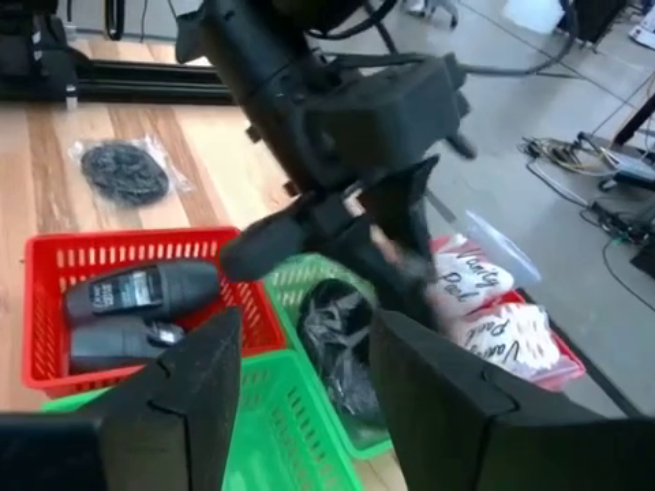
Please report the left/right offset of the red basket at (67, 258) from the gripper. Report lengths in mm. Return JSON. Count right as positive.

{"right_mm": -150}

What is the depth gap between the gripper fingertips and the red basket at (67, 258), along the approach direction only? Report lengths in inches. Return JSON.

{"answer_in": 8}

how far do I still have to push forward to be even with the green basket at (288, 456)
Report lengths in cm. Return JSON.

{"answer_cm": 12}

